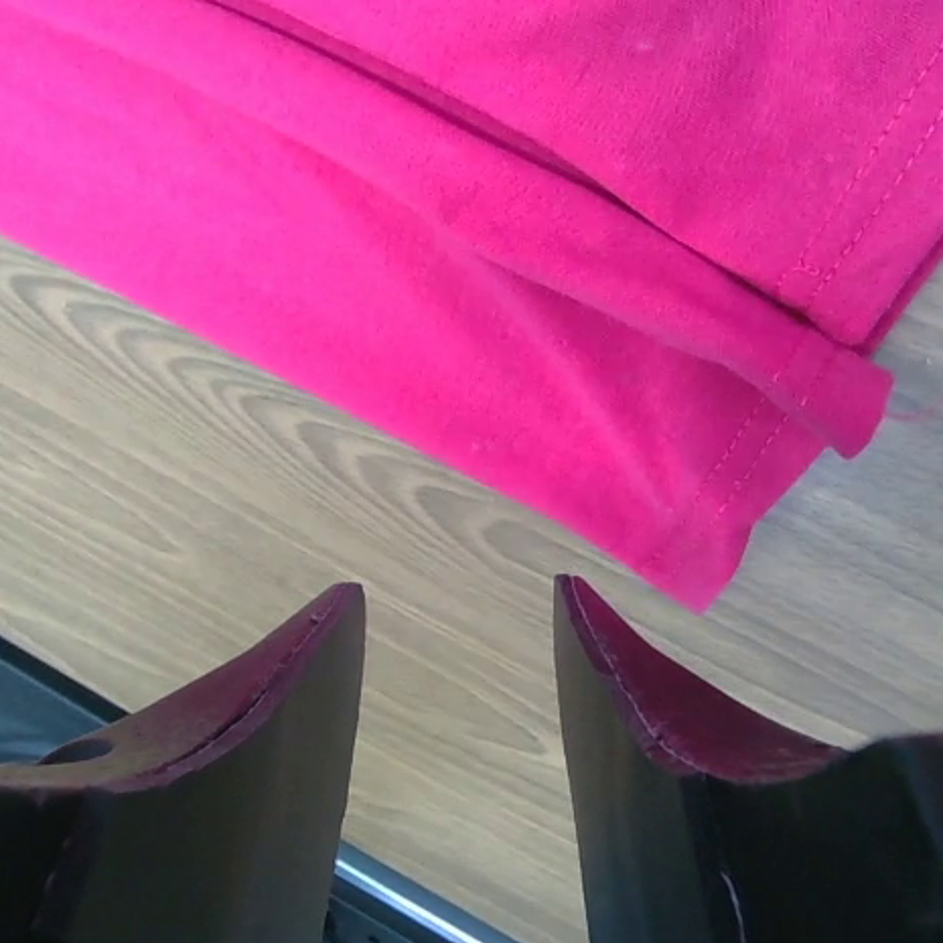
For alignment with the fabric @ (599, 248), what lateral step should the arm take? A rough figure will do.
Right by 3 cm
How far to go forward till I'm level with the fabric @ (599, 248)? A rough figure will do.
Approx. 8 cm
